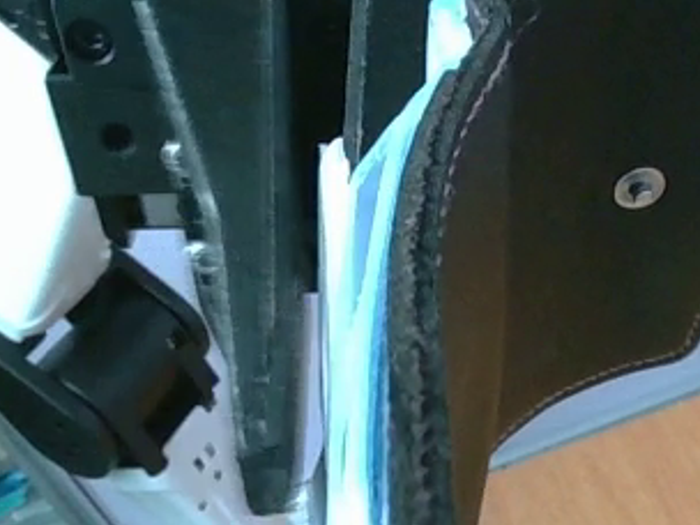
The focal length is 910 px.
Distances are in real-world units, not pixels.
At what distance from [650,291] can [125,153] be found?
0.101 meters

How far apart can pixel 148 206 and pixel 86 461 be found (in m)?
0.274

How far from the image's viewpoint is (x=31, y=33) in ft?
0.928

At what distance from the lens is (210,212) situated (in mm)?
123

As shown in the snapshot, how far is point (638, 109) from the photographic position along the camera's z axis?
14.5 cm

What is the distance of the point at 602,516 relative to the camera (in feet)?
2.426

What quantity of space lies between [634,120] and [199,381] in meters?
0.356

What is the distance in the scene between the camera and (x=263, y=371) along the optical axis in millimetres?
110

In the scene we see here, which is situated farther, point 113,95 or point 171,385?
point 171,385

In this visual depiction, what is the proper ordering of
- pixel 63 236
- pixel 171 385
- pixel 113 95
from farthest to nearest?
pixel 171 385, pixel 63 236, pixel 113 95

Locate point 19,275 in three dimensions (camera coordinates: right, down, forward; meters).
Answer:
(-0.140, 0.006, 0.387)

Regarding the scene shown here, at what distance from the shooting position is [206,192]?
124 mm

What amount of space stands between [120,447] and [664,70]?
13.71 inches

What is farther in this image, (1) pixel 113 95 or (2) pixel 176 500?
(2) pixel 176 500

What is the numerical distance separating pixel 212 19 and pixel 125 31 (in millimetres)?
26

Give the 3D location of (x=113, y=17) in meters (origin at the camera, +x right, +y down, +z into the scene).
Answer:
(-0.039, -0.040, 0.155)

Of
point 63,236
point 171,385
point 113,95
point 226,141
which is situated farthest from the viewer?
point 171,385

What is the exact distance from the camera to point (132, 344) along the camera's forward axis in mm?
444

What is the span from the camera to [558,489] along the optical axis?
30.97 inches

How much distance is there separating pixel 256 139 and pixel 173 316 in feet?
1.143

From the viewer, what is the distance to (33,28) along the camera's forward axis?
280 mm

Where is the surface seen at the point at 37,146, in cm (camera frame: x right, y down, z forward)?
(-11.2, -4.1, 33.2)

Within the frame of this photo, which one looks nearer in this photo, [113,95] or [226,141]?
[226,141]
